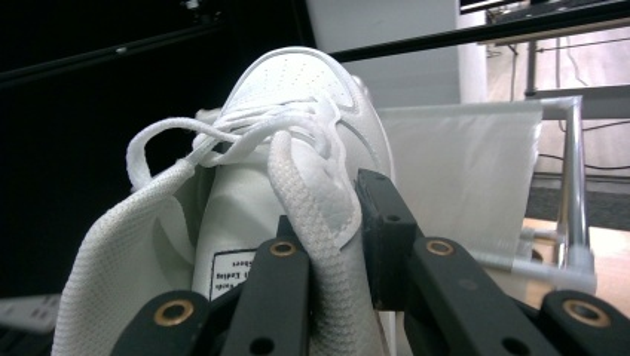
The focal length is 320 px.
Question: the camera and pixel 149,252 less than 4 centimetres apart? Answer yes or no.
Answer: No.

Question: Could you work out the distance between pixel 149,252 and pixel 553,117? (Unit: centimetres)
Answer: 41.1 centimetres.

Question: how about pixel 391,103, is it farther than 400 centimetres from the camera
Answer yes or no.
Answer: No.

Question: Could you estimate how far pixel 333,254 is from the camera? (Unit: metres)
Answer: 0.075 metres.

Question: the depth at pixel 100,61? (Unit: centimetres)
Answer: 103.7 centimetres.

